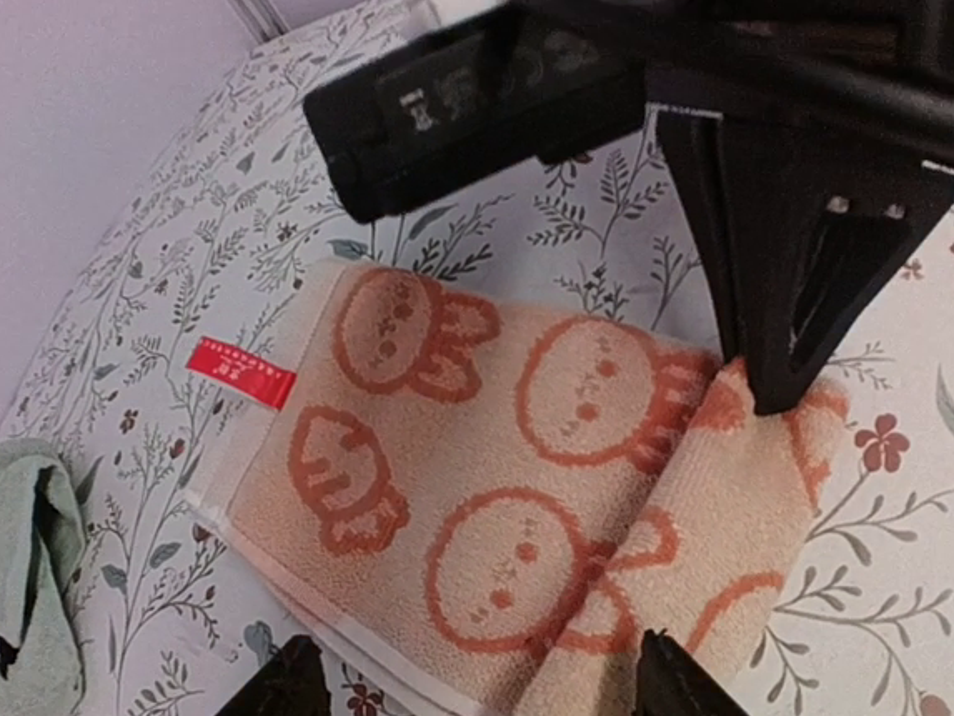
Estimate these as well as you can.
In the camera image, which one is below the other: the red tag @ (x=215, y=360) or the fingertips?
The fingertips appear below the red tag @ (x=215, y=360) in the camera image.
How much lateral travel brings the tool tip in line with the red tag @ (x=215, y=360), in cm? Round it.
11 centimeters to the left, roughly.
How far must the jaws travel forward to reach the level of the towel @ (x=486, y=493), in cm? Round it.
Approx. 7 centimeters.
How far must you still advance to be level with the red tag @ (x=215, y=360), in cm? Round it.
13 centimeters along the approach axis.
